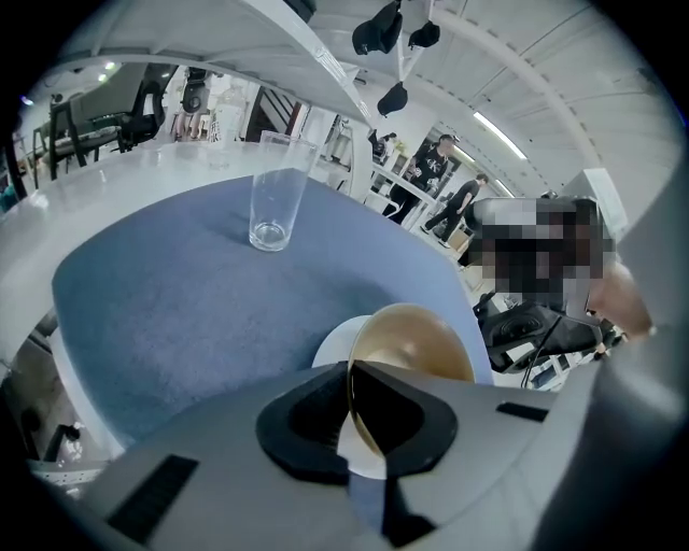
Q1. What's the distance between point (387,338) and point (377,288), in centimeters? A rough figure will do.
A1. 10 cm

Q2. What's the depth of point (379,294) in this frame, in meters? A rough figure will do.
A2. 0.23 m

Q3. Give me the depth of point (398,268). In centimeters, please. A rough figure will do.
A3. 30 cm

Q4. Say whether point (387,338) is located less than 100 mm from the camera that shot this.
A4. nope

